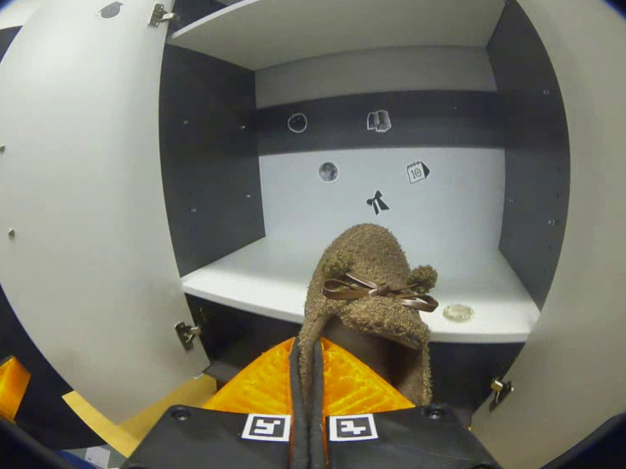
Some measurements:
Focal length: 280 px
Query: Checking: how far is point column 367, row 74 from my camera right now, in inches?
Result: Somewhere near 16.6 inches.
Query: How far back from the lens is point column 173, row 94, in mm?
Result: 318 millimetres from the camera.
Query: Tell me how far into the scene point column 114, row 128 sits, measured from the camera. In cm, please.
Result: 24.3 centimetres.
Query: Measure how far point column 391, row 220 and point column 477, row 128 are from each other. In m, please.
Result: Around 0.255 metres, point to point.
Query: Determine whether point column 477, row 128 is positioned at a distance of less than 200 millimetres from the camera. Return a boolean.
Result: False
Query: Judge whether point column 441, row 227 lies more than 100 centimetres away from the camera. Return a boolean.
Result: False
